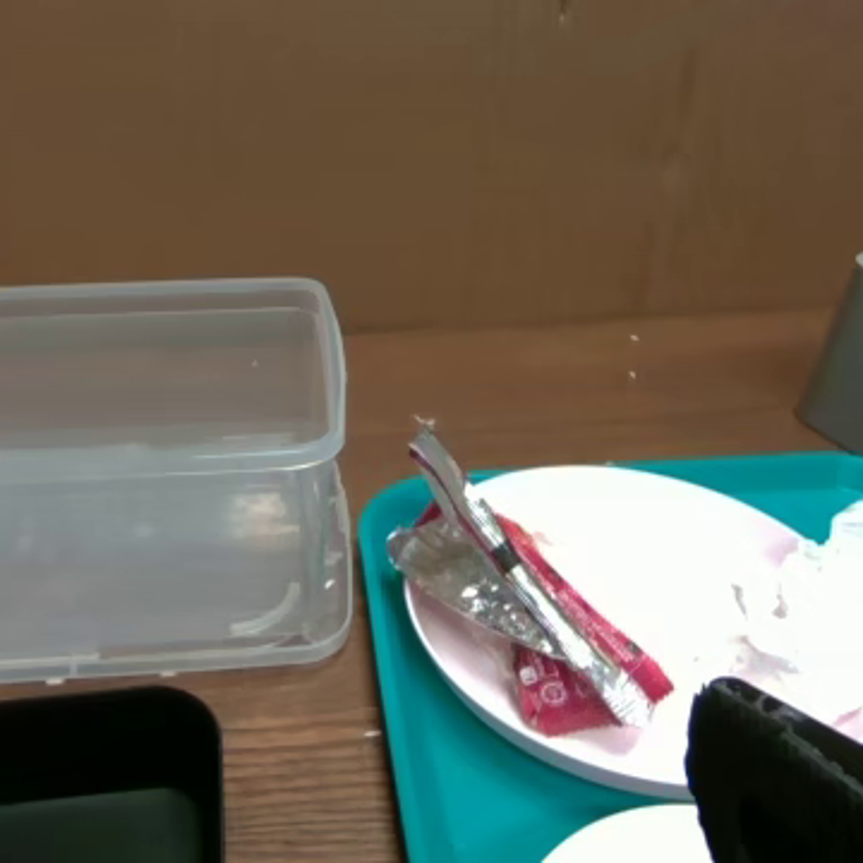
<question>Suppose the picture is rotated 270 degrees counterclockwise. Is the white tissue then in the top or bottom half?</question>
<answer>bottom</answer>
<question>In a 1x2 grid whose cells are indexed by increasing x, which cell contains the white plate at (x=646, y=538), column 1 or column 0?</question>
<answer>column 1</answer>
